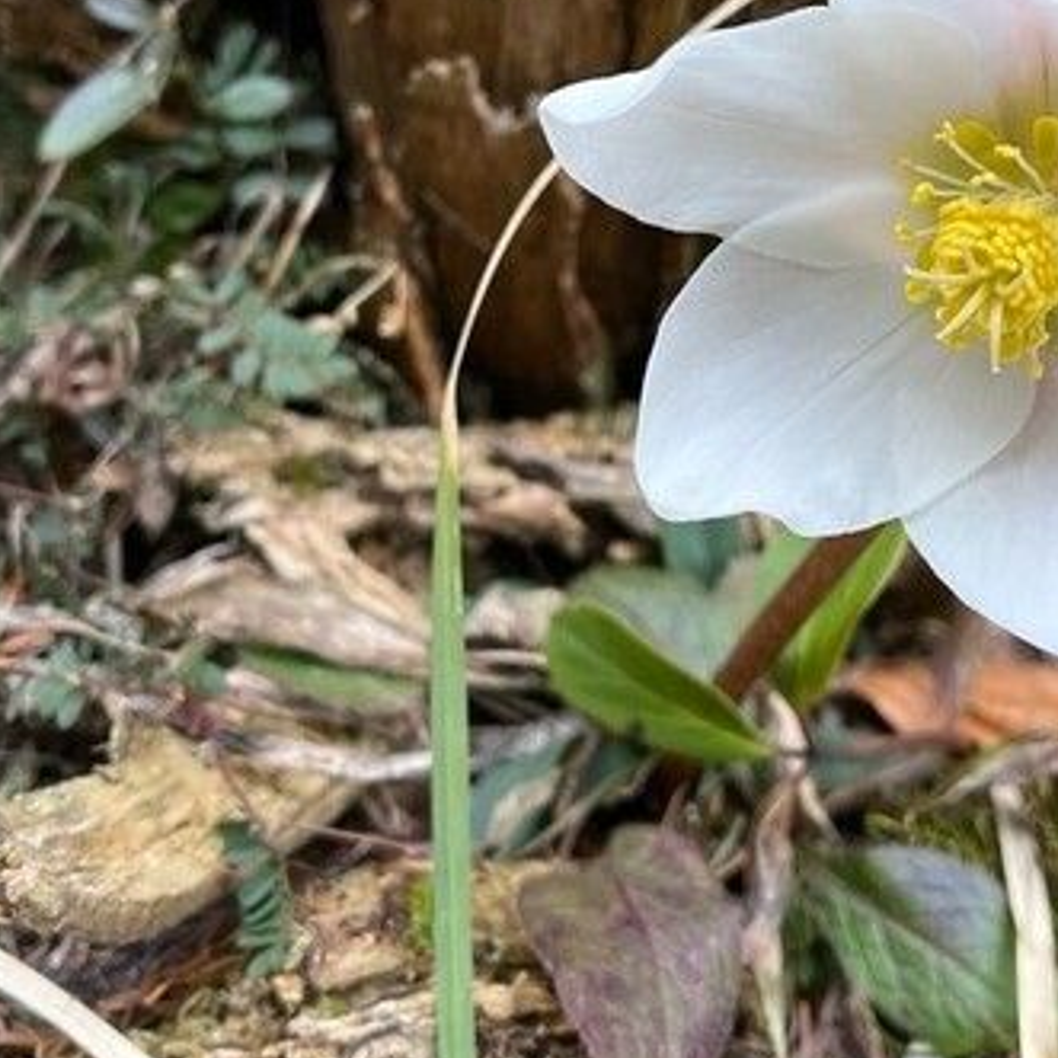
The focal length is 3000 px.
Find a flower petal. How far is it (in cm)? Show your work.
Position in the image: (768, 116)
Opposite edges: (560, 161), (1005, 68)
Size in pixels = sqrt((1005 - 560)^2 + (161 - 68)^2) = 455 px
Real size: about 3.3 cm
Depth = focal length * real size / size in pixels = 3000 * 3.3 / 455 = 21.8 cm
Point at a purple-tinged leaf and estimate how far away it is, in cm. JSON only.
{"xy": [640, 986], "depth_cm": 23.8}
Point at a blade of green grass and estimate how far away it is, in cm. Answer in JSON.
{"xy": [449, 803], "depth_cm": 23.4}
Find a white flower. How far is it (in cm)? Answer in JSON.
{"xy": [1002, 273], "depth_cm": 22.5}
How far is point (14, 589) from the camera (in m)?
0.272
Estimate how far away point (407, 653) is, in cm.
26.7
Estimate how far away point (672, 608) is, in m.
0.274
